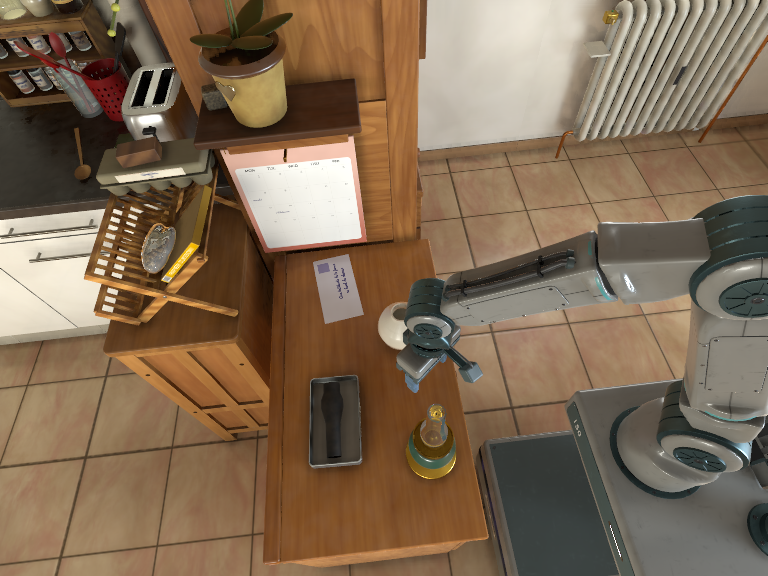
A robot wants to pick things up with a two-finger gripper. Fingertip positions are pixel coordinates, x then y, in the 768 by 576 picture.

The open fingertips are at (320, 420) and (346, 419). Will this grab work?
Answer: Yes

